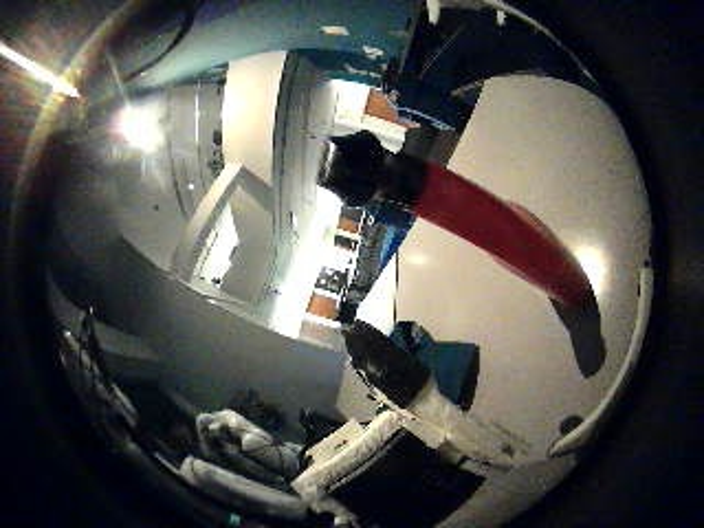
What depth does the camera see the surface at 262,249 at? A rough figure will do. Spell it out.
four hundred thirty centimetres
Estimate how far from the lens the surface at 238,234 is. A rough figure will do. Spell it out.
four hundred twenty centimetres
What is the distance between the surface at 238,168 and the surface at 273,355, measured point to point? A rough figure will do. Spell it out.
three hundred seventy-one centimetres
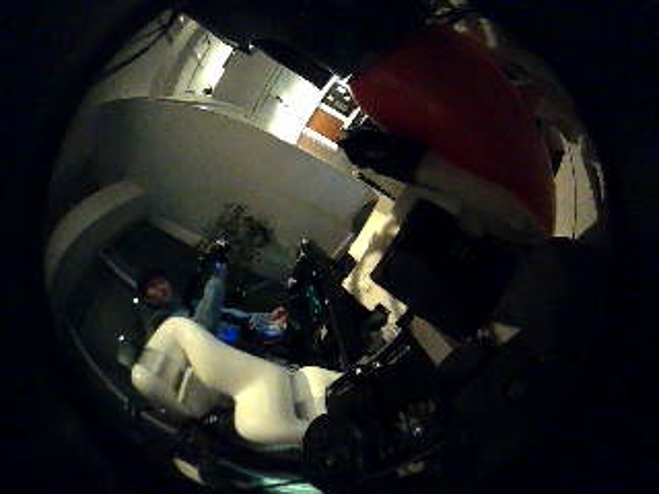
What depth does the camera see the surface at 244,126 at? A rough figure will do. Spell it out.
one hundred twenty-seven centimetres
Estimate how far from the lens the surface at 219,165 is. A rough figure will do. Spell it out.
one hundred forty-six centimetres
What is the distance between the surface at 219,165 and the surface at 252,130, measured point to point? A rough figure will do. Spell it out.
fifty-six centimetres
